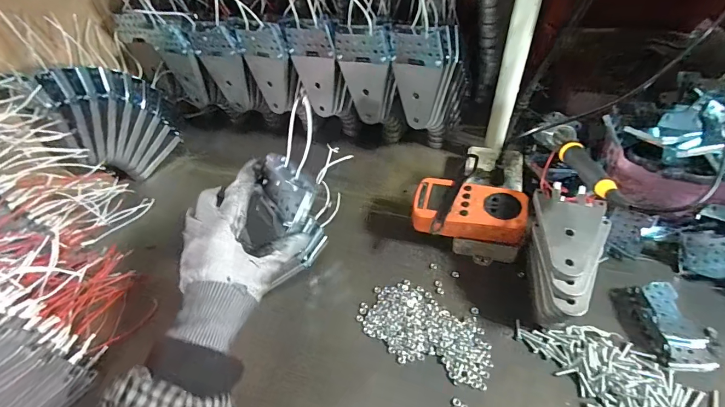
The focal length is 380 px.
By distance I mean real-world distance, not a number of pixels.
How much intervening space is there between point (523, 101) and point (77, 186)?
60.1cm

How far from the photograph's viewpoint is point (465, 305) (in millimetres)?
436

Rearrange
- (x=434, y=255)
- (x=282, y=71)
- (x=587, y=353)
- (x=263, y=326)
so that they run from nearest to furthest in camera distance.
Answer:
(x=587, y=353), (x=263, y=326), (x=434, y=255), (x=282, y=71)

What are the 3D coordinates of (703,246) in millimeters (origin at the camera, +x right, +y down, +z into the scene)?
(389, 49, 437)

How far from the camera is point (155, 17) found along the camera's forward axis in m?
0.53

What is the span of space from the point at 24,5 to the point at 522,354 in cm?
70.9

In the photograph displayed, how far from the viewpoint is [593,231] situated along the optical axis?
1.262 feet

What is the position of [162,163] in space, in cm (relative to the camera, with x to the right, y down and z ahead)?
(-33.8, -6.8, 64.9)

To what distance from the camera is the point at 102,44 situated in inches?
22.69

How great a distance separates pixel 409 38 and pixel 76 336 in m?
0.50

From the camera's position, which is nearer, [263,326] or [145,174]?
[263,326]

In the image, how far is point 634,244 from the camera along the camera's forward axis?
1.538ft

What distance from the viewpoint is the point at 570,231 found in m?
0.39

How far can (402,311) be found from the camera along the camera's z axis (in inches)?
16.99

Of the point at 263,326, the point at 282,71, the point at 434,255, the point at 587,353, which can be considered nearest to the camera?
the point at 587,353

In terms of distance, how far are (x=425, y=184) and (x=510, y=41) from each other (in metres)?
0.19

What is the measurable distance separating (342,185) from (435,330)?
246 mm

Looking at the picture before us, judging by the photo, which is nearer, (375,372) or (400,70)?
(375,372)

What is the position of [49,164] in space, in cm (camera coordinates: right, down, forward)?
(-38.3, -4.7, 46.9)

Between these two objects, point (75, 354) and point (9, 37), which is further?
point (9, 37)

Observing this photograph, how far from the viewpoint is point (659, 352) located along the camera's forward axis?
1.280 ft

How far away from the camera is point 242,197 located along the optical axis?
0.35 meters

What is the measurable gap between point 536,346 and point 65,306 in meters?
0.49
